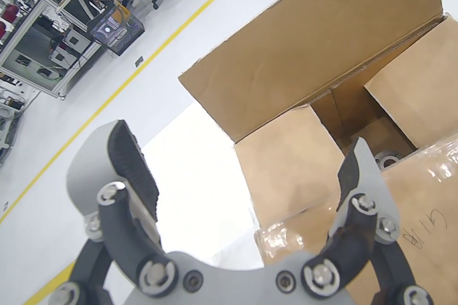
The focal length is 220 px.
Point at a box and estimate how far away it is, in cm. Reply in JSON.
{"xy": [361, 51], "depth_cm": 25.1}
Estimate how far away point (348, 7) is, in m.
0.223
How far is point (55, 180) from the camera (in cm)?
215.3
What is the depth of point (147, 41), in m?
2.330
